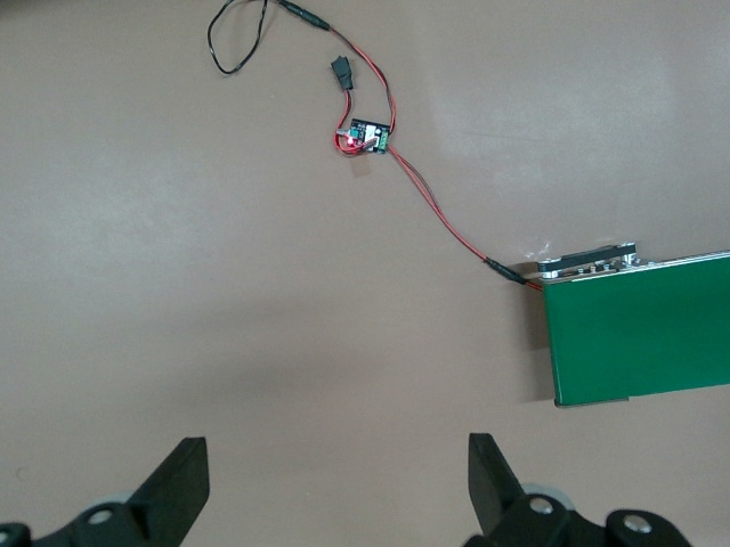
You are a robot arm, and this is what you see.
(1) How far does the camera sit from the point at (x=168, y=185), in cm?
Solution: About 58.5 centimeters.
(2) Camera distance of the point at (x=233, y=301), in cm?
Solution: About 60.3 centimeters.
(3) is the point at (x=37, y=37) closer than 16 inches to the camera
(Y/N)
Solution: N.
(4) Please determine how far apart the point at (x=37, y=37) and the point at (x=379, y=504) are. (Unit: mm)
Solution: About 779 millimeters.
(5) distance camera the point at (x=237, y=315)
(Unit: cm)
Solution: About 60.5 centimeters.
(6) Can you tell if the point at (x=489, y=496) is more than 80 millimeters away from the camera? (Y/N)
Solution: Y.
